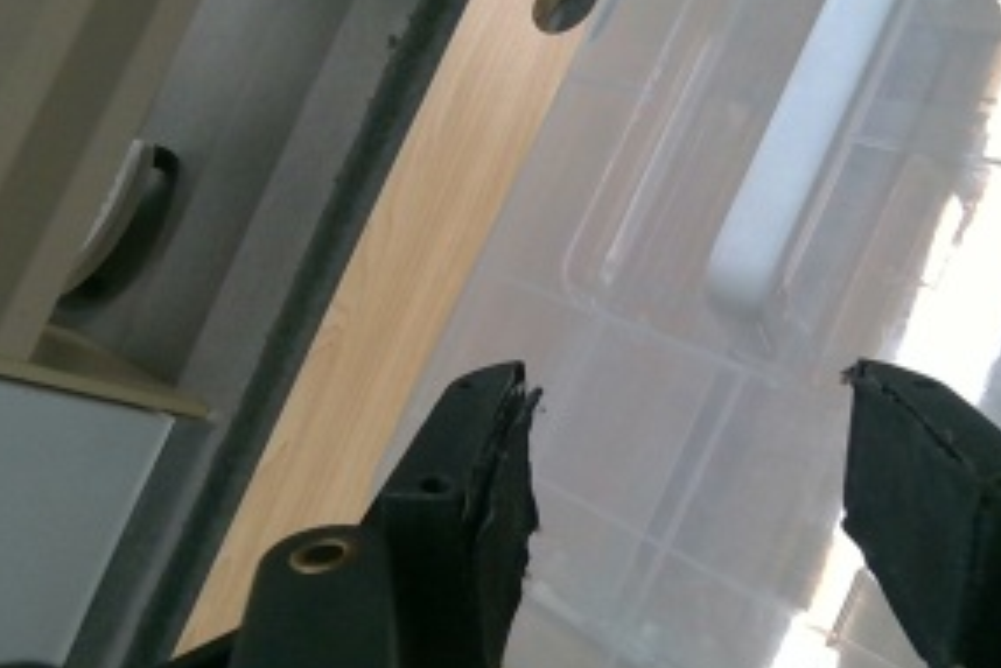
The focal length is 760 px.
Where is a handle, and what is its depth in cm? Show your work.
Position in the image: (799, 152)
Opposite edges: (775, 114), (833, 139)
Size in pixels = sqrt((833 - 775)**2 + (139 - 114)**2) = 63 px
Physical size ~ 1.1 cm
Distance = focal length * physical size / size in pixels = 760 * 1.1 / 63 = 13.3 cm
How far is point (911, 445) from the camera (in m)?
0.088
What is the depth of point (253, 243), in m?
1.553
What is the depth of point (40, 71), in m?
1.123
